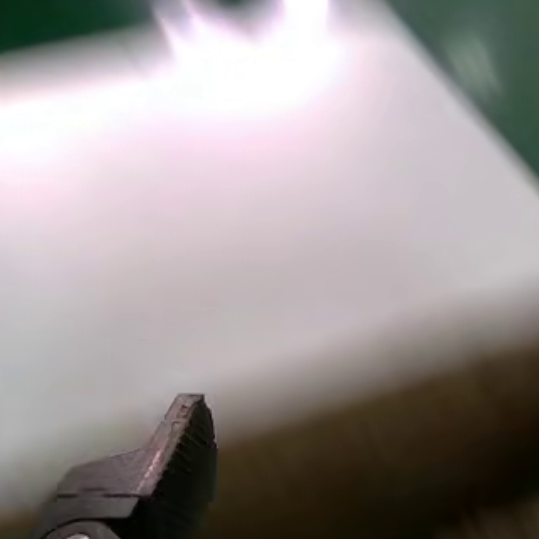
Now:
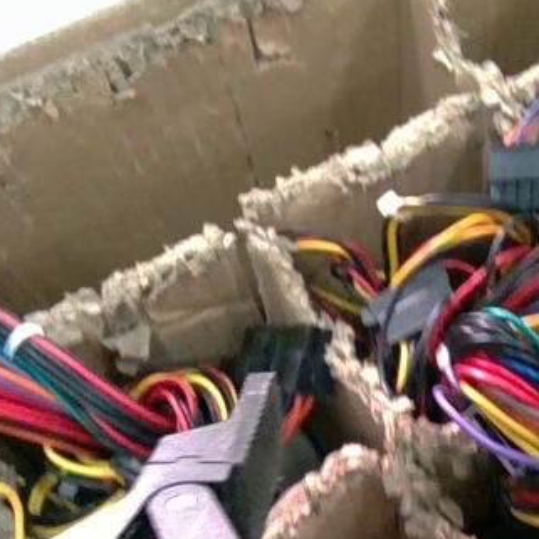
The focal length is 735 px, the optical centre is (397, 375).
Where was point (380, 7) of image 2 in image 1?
out of view
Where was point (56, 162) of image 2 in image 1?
[273, 462]
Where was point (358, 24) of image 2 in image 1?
out of view
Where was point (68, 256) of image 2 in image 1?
[252, 526]
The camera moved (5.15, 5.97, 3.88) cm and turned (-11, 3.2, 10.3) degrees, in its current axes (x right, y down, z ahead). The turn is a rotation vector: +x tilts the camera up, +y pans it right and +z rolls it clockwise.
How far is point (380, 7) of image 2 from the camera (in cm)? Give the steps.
Same point in image 1: out of view, so can't triangulate
Estimated depth ≈ 26.7 cm
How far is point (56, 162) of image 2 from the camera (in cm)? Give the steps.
Same point in image 1: (273, 462)
Lens distortion: small
Without the rotation = (273, 462) rotated by (11, -3.2, -10.3) degrees = (236, 346)
Shift in y = 346 - 162 = 184 px
Pixels from centre = 346 - 375 = -29 px
Depth = (focal length * move down - pixels from centre * move ahead) / shift = (735 * 5.97 - (-29) * 3.88) / 184 = (4387.95 - (-112.52)) / 184 = 4500.47 / 184 = 24.5 cm
